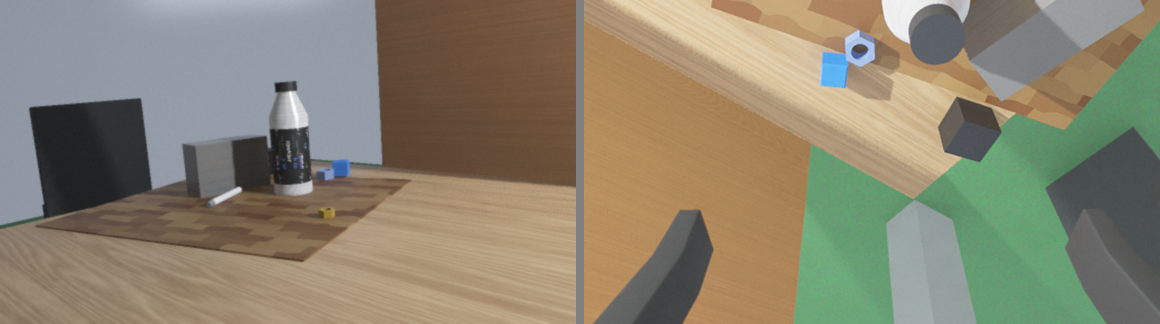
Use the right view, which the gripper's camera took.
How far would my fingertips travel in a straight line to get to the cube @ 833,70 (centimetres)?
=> around 28.2 centimetres
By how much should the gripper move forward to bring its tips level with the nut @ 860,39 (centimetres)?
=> around 27.5 centimetres
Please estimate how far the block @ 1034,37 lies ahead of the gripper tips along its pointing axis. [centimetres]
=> around 21.5 centimetres
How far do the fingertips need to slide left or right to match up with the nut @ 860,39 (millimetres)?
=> 11 millimetres to the left
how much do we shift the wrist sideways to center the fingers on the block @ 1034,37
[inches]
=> 4.7 inches to the right
